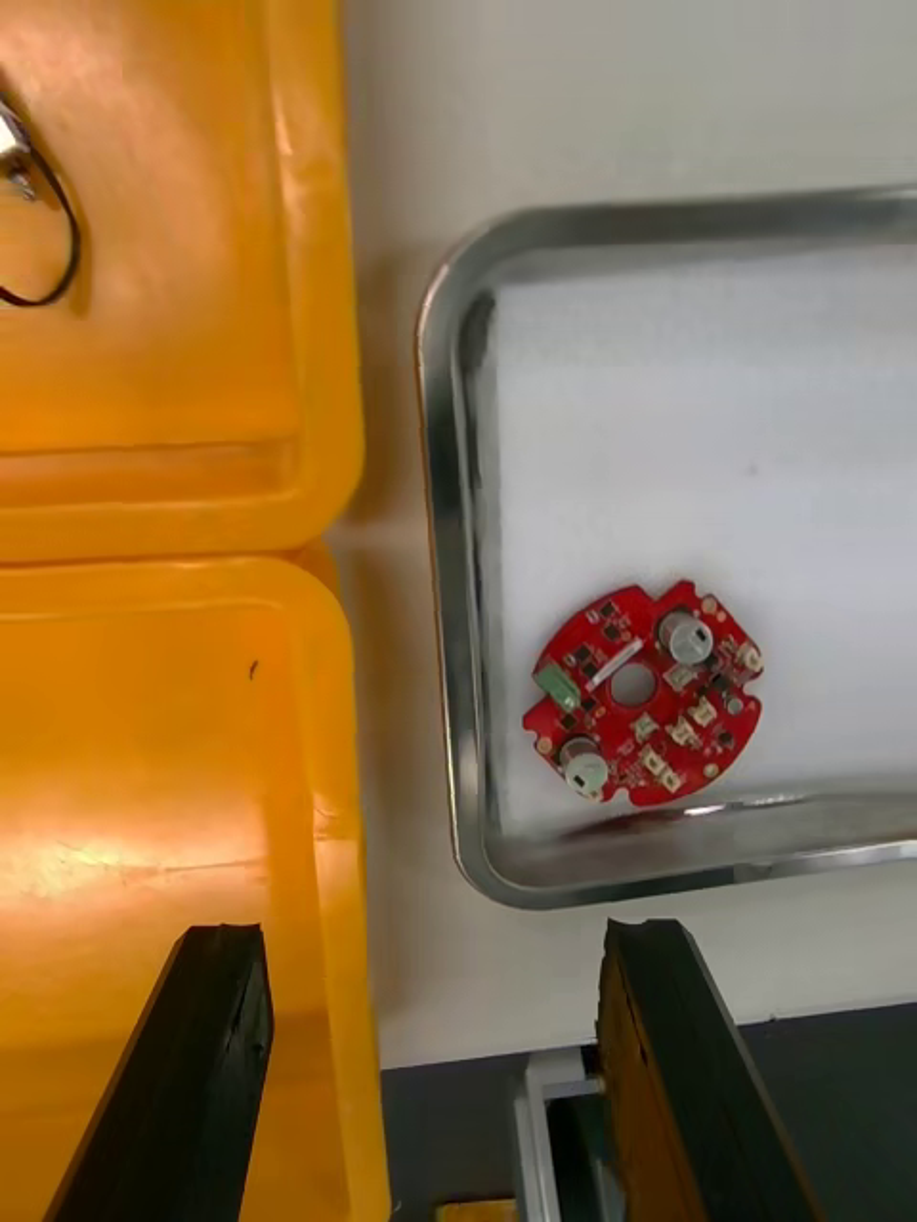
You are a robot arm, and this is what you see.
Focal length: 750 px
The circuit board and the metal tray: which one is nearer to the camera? metal tray
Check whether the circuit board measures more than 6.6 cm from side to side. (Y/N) Y
